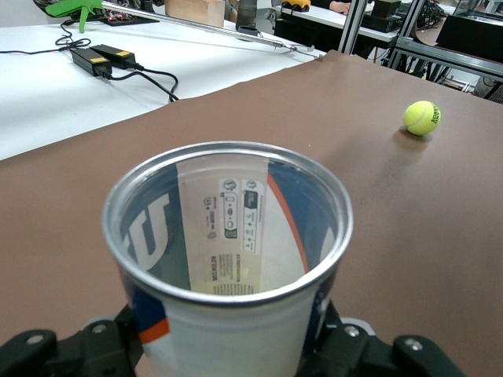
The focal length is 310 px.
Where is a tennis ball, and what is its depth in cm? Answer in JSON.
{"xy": [421, 115], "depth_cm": 59.8}
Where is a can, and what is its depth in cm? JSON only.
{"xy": [228, 233], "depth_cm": 17.0}
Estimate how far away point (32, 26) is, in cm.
90.9
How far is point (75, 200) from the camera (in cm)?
37.3
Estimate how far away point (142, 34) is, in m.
0.98
